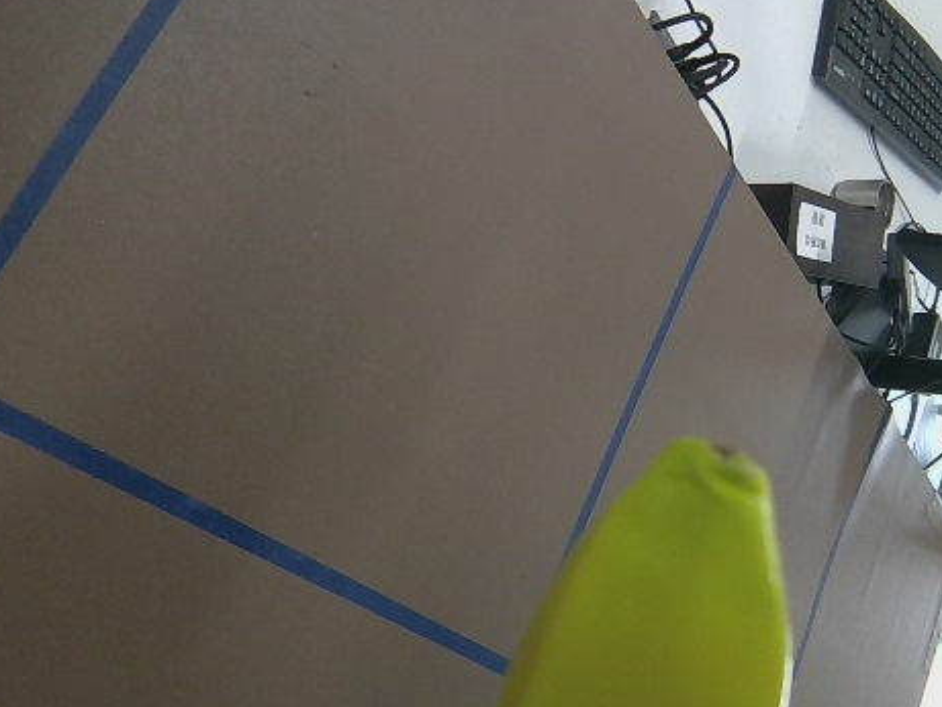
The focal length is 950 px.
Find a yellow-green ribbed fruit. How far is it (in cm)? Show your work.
Position in the image: (644, 699)
Edges: (532, 623), (787, 623)
Apparent size = 787 - 532 = 255 px
True size ≈ 3.1 cm
Depth = focal length · true size / apparent size = 950 · 3.1 / 255 = 11.5 cm
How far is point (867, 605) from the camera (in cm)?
100.3
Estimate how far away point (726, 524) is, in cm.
11.3
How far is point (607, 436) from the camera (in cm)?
63.3
